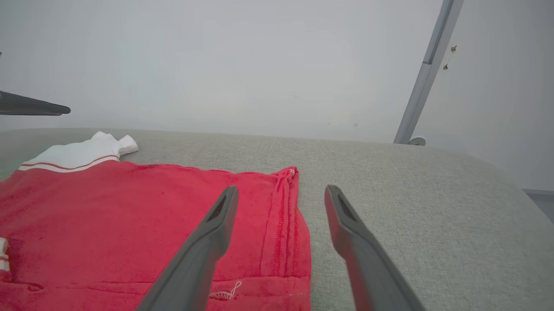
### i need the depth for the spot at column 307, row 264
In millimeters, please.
191

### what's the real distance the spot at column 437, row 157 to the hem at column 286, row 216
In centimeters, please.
27.2

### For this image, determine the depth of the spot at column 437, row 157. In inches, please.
13.1

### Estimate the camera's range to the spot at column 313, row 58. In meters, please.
0.458

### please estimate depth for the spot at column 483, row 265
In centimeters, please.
19.1

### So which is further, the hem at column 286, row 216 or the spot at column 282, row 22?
spot at column 282, row 22

